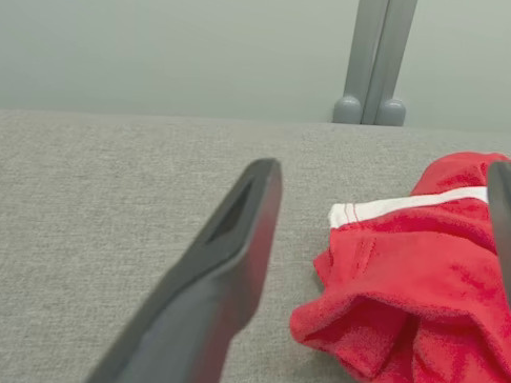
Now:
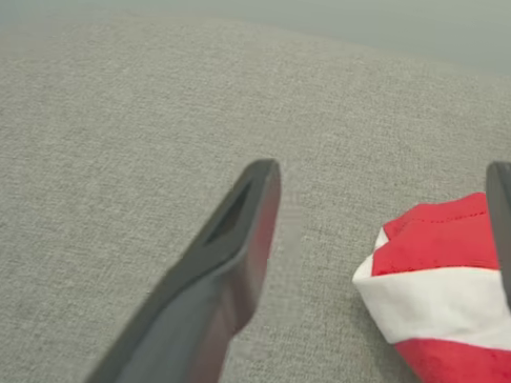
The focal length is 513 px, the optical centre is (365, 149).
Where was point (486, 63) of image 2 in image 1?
[301, 88]
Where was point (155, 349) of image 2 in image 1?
on the gripper
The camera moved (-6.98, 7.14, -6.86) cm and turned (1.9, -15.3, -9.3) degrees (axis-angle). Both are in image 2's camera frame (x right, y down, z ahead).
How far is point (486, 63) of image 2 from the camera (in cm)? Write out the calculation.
In image 1: (301, 88)
Lens distortion: small
With the camera's turn undone = (301, 88) rotated by (-1.9, 15.3, 9.3) degrees = (448, 107)
Disparity in y = 107 - 63 = 44 px
Pixels from centre = 107 - 149 = -42 px
Depth = (focal length * move down - pixels from centre * move ahead) / disparity = (513 * 7.14 - (-42) * (-6.86)) / 44 = (3662.82 - 288.12) / 44 = 3374.7 / 44 = 76.7 cm
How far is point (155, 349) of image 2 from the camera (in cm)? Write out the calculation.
In image 1: it moves with the camera, so can't triangulate
Depth ~ 6.7 cm
